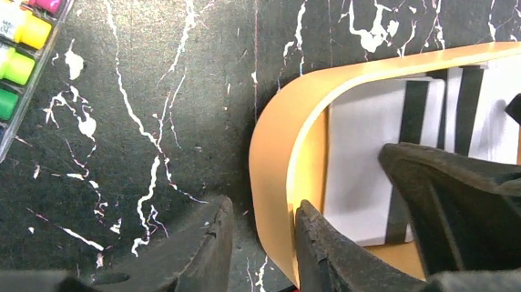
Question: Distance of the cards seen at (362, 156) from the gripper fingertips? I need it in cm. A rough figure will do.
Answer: About 7 cm

